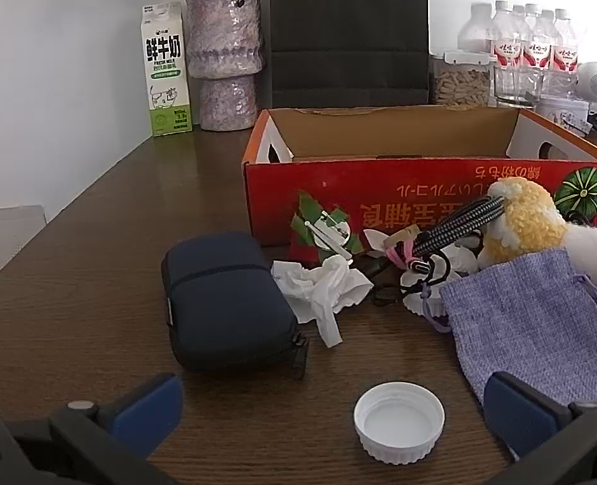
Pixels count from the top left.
1. how far is it the spot at [251, 202] to the spot at [112, 37]
A. 41.7 centimetres
B. 68.1 centimetres
B.
2. I want to know how far the spot at [446, 169] is from the camera.
A. 17.9 centimetres
B. 72.1 centimetres
C. 8.9 centimetres
D. 35.9 centimetres
D.
3. Which is farther away in this picture, the spot at [112, 37] or the spot at [251, 202]?
A. the spot at [251, 202]
B. the spot at [112, 37]
B.
4. Report the depth value at the spot at [15, 450].
A. 6.9 centimetres
B. 13.8 centimetres
A.
5. Of the two, the spot at [579, 292] and the spot at [33, 63], which one is farther back?
A. the spot at [33, 63]
B. the spot at [579, 292]
A.
